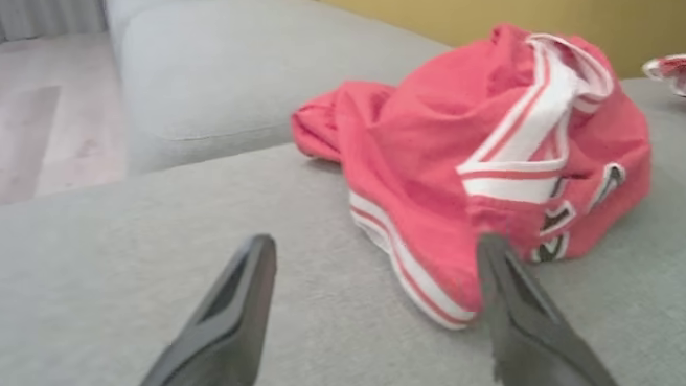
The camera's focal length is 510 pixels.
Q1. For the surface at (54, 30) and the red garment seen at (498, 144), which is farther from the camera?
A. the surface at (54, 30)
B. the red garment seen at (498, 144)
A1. A

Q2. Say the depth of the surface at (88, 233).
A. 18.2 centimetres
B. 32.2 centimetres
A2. B

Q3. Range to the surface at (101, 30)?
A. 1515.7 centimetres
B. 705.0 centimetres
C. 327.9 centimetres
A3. C

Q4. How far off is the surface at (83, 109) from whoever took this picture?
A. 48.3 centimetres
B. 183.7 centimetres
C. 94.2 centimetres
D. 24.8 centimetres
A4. B

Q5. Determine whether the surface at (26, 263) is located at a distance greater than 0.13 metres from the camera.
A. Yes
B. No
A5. A

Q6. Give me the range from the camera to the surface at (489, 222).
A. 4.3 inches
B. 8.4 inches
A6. B

